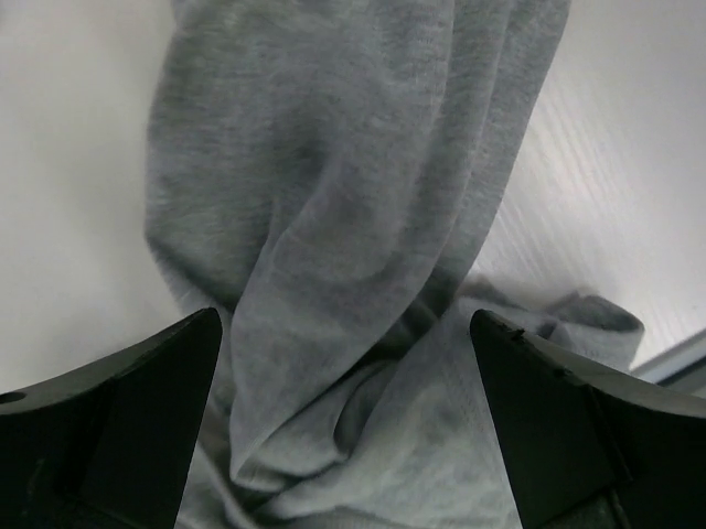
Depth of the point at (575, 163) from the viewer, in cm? approx. 18 centimeters
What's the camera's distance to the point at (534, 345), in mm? approx. 111 millimeters
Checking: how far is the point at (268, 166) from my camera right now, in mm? approx. 157 millimeters
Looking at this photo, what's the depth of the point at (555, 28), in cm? approx. 16 centimeters
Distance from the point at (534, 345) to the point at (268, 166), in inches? approx. 4 inches
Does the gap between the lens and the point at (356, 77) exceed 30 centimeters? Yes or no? no
